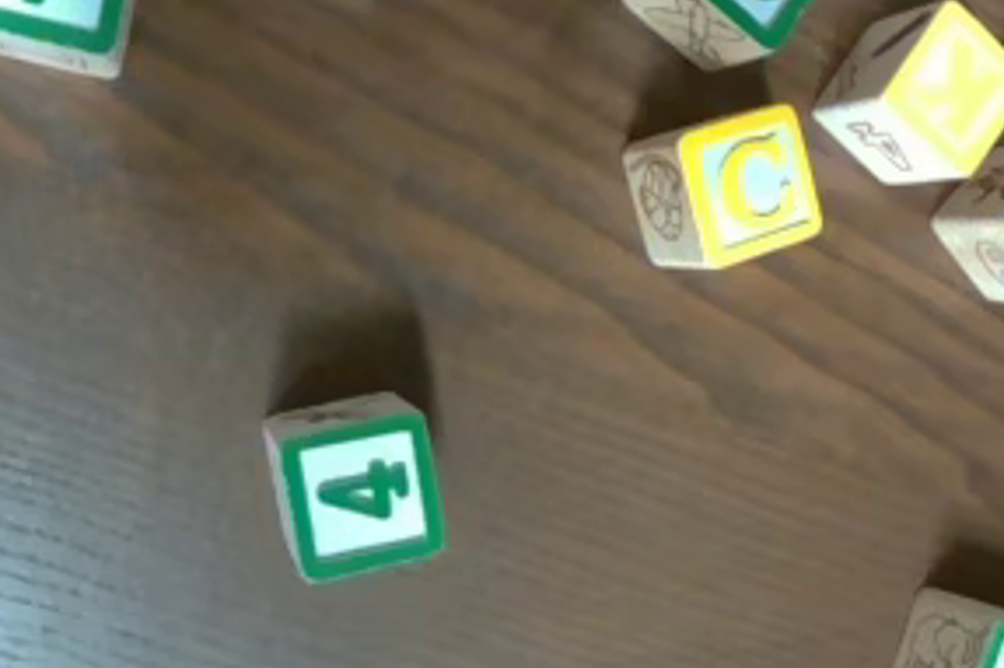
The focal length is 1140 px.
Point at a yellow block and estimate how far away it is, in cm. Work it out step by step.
Pixel: (746, 169)
Opposite edges: (734, 120), (766, 249)
Size in the image = √((766 − 734)² + (249 − 120)²) = 133 px
True size ≈ 2.9 cm
Depth = focal length × true size ÷ size in the image = 1140 × 2.9 ÷ 133 = 24.9 cm
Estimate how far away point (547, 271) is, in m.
0.268
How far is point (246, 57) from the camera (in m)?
0.246
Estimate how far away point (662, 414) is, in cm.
27.9
